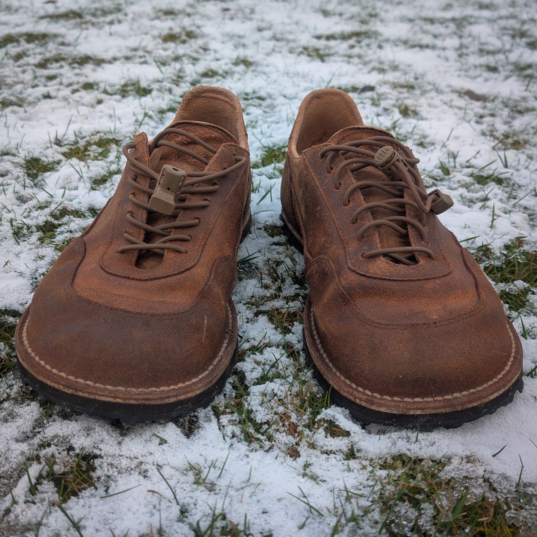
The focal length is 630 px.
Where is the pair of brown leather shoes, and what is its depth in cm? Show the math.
Position in the image: (185, 278)
Opposite edges: (49, 270), (493, 289)
Size in pixels = √((493 − 49)² + (289 − 270)²) = 444 px
Real size ≈ 24.6 cm
Depth = focal length × real size / size in pixels = 630 × 24.6 / 444 = 34.9 cm
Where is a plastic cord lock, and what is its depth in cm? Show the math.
Position in the image: (167, 189)
Opposite edges: (159, 212), (175, 167)
Size in pixels = √((175 − 159)² + (212 − 167)²) = 48 px
Real size ≈ 2.7 cm
Depth = focal length × real size / size in pixels = 630 × 2.7 / 48 = 35.4 cm
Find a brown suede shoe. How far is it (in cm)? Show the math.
Position in the image: (389, 279)
Opposite edges: (305, 100), (456, 424)
Size in pixels = √((456 − 305)² + (424 − 100)²) = 357 px
Real size ≈ 20.0 cm
Depth = focal length × real size / size in pixels = 630 × 20.0 / 357 = 35.3 cm
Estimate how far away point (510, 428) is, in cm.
34.2
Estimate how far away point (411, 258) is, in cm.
37.1
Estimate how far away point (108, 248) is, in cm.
35.8
